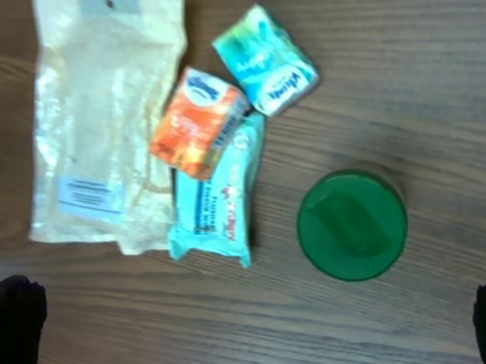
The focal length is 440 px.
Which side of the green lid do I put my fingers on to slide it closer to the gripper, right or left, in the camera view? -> right
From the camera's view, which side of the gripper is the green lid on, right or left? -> right
